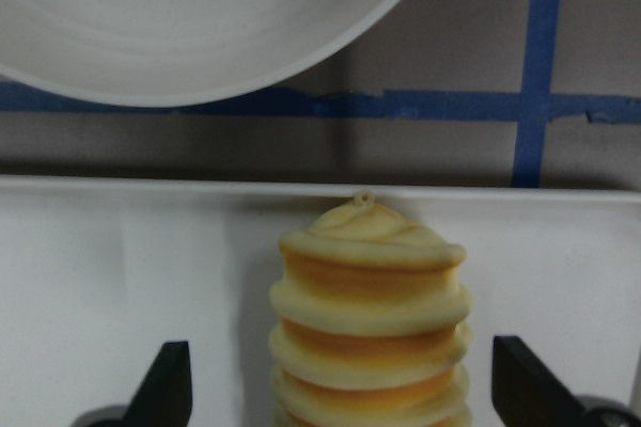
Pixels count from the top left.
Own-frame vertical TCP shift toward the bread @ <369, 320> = Up.
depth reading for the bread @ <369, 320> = 5.5 inches.
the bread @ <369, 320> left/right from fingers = 0.3 inches right.
